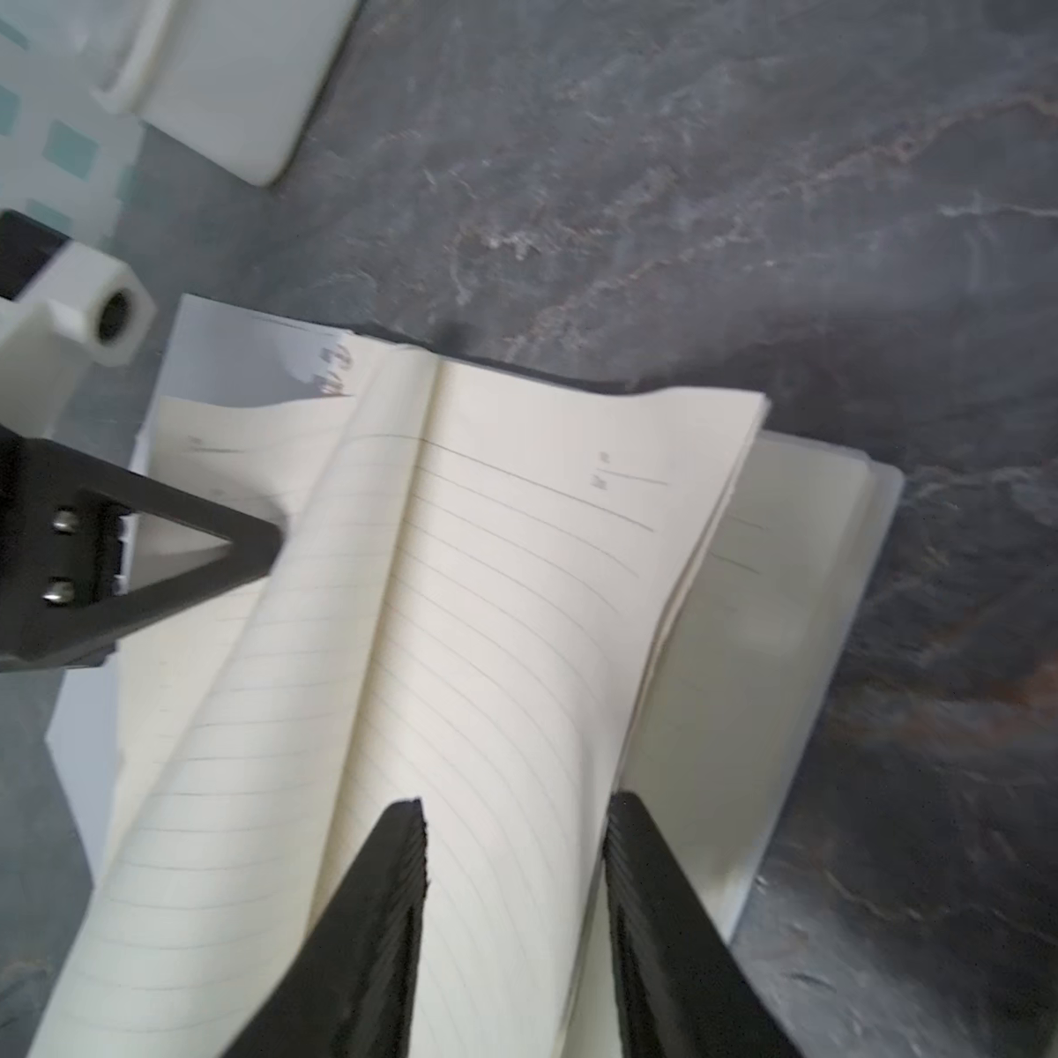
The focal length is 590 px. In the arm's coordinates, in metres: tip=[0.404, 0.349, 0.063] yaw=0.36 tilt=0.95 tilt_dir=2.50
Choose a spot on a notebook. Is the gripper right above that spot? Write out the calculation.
Notebook: pixel (435, 663)
Spot straight below the gripper: (646, 811)
Error right in the image ~ -0.064 m
Error up in the image ~ 0.032 m
Image right, in the arm's axes = (cos(yaw), sin(yaw)) = (cos(0.36), sin(0.36)) = (0.936, 0.352)
Image up, in the arm's axes = (-sin(yaw), cos(yaw)) = (-0.352, 0.936)
Move = error right * image right + error up * image up = -0.064 * (0.936, 0.352) + 0.032 * (-0.352, 0.936) = (-0.071, 0.007) m
Goal = tip + move = (0.404, 0.349) + (-0.071, 0.007) = (0.333, 0.356) m
Distance to move = sqrt((-0.071)**2 + 0.007**2) = 0.071 m
Lined up (within 0.02 m)? 0.071 >= 0.02, so no
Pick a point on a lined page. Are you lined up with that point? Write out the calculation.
Lined page: pixel (569, 490)
Spot straight below the gripper: (646, 811)
Error right in the image ~ -0.016 m
Error up in the image ~ 0.073 m
Image right, in the arm's axes = (cos(yaw), sin(yaw)) = (cos(0.36), sin(0.36)) = (0.936, 0.352)
Image up, in the arm's axes = (-sin(yaw), cos(yaw)) = (-0.352, 0.936)
Move = error right * image right + error up * image up = -0.016 * (0.936, 0.352) + 0.073 * (-0.352, 0.936) = (-0.041, 0.063) m
Goal = tip + move = (0.404, 0.349) + (-0.041, 0.063) = (0.363, 0.412) m
Distance to move = sqrt((-0.041)**2 + 0.063**2) = 0.075 m
Lined up (within 0.02 m)? 0.075 >= 0.02, so no
